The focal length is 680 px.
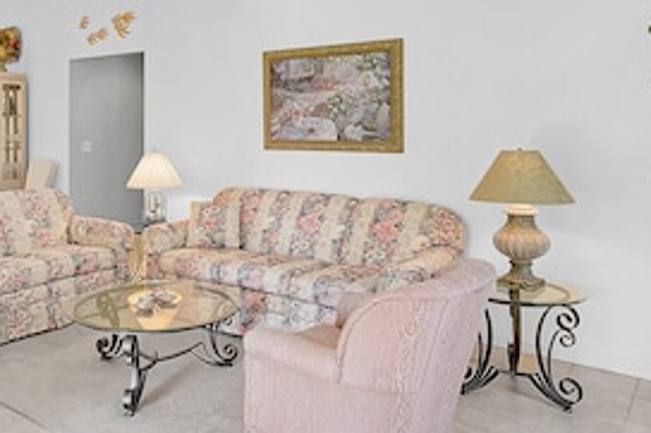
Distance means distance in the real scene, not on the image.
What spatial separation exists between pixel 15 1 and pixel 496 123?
5.58 metres

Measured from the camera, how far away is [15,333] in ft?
13.7

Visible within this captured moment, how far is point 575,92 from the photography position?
12.9 ft

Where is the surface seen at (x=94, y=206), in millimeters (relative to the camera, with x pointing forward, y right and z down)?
(7199, -2523, -115)

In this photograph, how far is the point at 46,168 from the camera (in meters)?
6.90

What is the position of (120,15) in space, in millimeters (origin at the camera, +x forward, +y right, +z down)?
(5974, -1906, -1869)

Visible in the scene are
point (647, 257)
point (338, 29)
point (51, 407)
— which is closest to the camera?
point (51, 407)

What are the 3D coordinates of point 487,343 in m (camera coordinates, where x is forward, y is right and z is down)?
(4.14, 0.88, 0.68)

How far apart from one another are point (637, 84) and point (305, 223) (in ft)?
7.02

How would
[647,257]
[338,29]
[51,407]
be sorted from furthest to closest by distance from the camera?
[338,29] → [647,257] → [51,407]

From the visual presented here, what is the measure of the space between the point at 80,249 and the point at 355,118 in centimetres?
213

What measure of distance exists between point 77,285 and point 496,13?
3.21 metres

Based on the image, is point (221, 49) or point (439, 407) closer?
point (439, 407)

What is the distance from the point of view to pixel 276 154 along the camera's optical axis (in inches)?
203

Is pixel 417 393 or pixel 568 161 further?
pixel 568 161

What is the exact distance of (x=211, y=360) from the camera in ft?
13.4

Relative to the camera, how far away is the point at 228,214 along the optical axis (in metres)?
4.99

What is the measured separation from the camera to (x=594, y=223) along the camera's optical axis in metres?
4.00

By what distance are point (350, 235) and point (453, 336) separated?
81.7 inches

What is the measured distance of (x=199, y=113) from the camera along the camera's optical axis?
5565 millimetres

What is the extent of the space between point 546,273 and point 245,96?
2.50 meters

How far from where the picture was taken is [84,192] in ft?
23.1

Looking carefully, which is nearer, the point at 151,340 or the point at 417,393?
the point at 417,393
